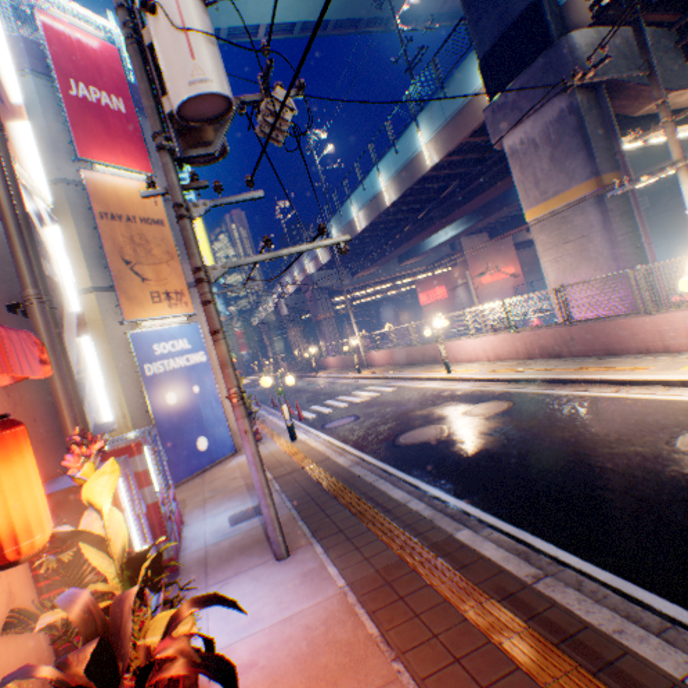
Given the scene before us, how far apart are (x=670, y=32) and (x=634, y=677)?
59.2 feet

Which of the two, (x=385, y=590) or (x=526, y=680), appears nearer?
(x=526, y=680)

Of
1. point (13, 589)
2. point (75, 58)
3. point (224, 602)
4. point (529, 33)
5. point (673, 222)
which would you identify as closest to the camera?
point (224, 602)

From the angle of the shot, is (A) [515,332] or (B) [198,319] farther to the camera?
(A) [515,332]

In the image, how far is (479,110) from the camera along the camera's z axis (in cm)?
1772

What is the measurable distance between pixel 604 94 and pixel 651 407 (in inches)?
394

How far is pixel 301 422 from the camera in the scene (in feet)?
58.5

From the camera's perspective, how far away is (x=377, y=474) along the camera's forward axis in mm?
9202

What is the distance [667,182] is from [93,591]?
6467 centimetres

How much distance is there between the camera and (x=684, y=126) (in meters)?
16.1

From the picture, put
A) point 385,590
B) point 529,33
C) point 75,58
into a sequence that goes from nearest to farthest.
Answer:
point 385,590 → point 75,58 → point 529,33

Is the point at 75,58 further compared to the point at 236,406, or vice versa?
the point at 75,58

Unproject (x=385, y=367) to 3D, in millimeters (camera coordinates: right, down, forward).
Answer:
(2474, 1409, 27359)

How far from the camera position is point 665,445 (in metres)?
6.94

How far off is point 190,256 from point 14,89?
5817mm

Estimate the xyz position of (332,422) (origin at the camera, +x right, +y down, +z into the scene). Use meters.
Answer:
(-0.44, 2.81, 15.97)

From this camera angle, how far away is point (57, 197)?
1122cm

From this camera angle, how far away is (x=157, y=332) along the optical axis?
12.6 meters

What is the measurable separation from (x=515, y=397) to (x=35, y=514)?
37.4 feet

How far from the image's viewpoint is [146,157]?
45.2ft

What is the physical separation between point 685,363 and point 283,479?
9274mm

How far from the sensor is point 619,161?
44.2ft

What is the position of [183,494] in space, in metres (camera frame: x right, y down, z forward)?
(-4.08, 3.80, 11.13)
